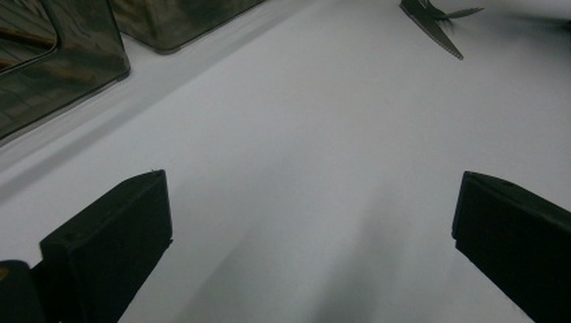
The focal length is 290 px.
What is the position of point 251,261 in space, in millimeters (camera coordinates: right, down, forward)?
(-14, 42, 123)

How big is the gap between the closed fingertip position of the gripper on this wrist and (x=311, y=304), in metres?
0.05

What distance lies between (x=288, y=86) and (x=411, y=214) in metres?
0.11

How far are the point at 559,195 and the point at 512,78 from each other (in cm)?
11.3

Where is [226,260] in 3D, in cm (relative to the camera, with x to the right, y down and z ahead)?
(-2.5, 4.1, 12.2)

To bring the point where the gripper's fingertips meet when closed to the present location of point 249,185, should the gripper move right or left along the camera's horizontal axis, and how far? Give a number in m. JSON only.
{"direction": "left", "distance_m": 0.027}

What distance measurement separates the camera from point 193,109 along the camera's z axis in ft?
0.57

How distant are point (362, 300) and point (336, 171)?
64 mm

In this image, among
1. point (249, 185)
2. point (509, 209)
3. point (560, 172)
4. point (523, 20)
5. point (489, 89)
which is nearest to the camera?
point (509, 209)

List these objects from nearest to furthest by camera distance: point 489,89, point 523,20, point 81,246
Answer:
point 81,246 → point 489,89 → point 523,20

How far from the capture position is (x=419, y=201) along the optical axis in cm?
15.0

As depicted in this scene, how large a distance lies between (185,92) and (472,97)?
0.655 ft

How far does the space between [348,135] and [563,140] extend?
147mm

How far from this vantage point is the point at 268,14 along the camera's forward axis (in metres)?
0.26

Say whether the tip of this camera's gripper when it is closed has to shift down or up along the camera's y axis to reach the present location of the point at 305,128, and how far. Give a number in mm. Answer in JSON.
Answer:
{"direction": "up", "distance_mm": 27}

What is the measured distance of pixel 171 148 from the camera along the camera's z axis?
155 mm

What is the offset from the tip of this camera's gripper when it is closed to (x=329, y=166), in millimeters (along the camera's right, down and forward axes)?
(14, -5, 45)

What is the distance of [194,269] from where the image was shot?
0.12 meters

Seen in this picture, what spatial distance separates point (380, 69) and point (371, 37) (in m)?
0.05

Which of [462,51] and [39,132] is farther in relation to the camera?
[462,51]

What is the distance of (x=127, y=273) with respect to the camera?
2.49 inches

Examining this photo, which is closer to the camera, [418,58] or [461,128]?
[461,128]

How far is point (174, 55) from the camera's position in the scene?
20.5cm

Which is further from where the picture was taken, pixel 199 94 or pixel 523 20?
pixel 523 20

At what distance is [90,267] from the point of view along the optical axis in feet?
0.17

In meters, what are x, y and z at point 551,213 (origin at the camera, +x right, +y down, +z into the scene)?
(0.059, 0.012, 0.065)

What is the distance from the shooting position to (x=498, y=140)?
185mm
